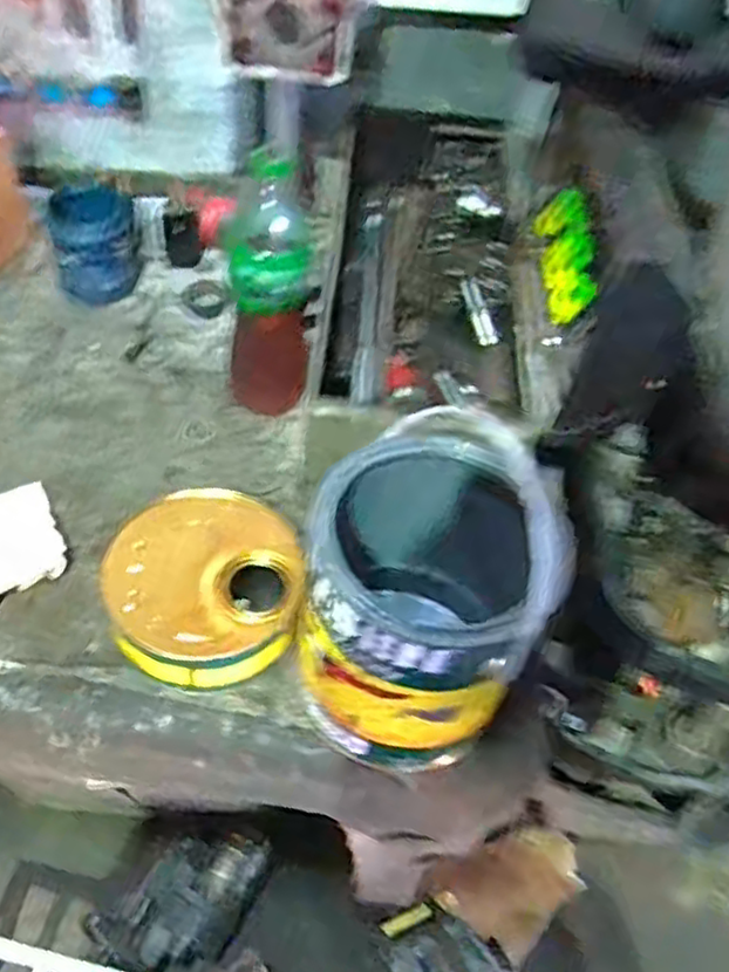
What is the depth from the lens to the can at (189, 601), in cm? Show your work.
Edges: (99, 588), (303, 588)
Real size across the line of sight ~ 17.2 cm
Apparent size = 303 - 99 = 204 px
Focal length ~ 800 px
Distance from the camera = focal length * real size / apparent size = 800 * 17.2 / 204 = 67.5 cm
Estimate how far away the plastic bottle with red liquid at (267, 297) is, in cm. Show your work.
Edges: (267, 148), (267, 415)
Real size across the line of sight ~ 25.2 cm
Apparent size = 415 - 148 = 267 px
Distance from the camera = focal length * real size / apparent size = 800 * 25.2 / 267 = 75.5 cm
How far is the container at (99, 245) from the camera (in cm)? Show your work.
Edges: (94, 183), (94, 306)
Real size across the line of sight ~ 14.4 cm
Apparent size = 306 - 183 = 123 px
Distance from the camera = focal length * real size / apparent size = 800 * 14.4 / 123 = 93.7 cm
